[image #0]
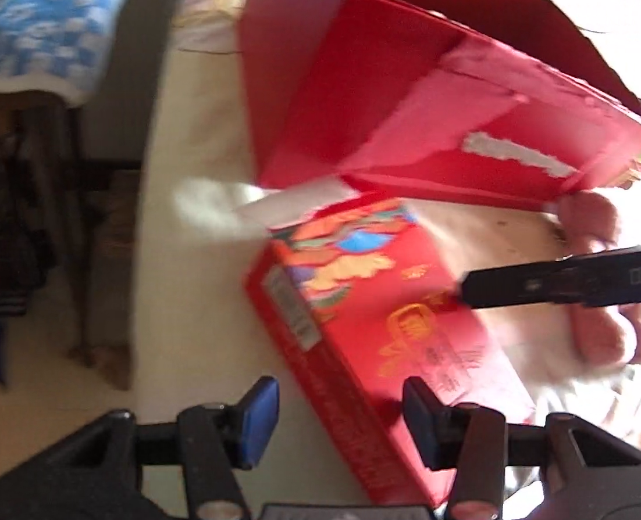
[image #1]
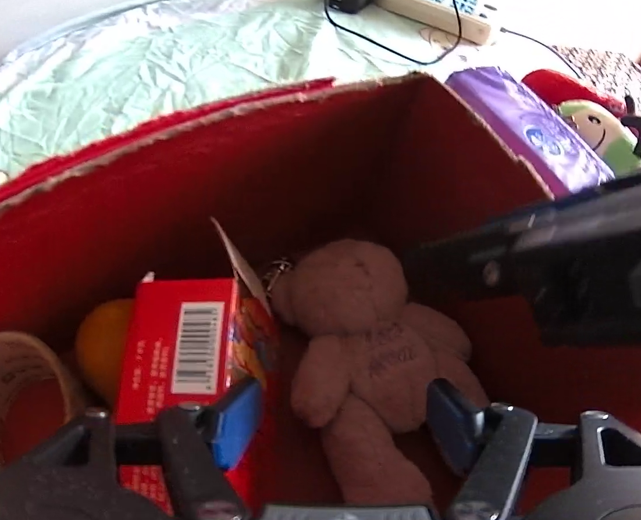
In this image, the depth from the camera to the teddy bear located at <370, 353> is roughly 200 millimeters.
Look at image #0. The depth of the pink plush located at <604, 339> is 252 millimeters.
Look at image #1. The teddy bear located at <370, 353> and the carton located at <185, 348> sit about 90 millimeters from each other.
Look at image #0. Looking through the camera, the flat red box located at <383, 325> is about 169 millimeters away.
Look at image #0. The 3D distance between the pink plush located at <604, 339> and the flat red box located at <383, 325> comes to 193 millimeters.
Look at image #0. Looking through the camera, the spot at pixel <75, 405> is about 748 millimeters away.
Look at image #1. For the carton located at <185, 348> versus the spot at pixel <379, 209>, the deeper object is the spot at pixel <379, 209>.
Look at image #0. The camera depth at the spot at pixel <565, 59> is 331 millimeters.
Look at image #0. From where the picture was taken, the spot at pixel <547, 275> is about 160 millimeters away.
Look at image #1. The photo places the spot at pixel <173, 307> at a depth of 156 millimeters.
